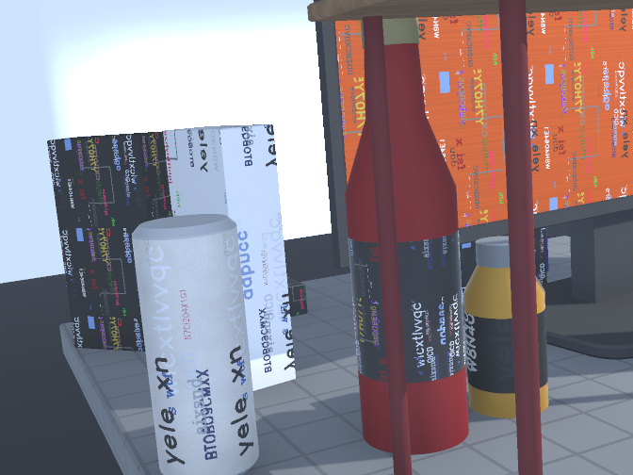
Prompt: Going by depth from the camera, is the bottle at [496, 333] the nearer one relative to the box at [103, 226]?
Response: yes

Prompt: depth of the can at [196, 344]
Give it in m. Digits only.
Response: 0.406

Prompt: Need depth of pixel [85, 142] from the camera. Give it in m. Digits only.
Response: 0.651

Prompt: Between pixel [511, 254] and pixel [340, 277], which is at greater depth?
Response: pixel [340, 277]

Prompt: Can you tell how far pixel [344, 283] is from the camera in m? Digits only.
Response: 0.850

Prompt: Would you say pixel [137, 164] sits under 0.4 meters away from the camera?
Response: no

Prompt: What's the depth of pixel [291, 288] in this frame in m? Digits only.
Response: 0.732

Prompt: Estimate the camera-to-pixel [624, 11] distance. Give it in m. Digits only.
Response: 0.629

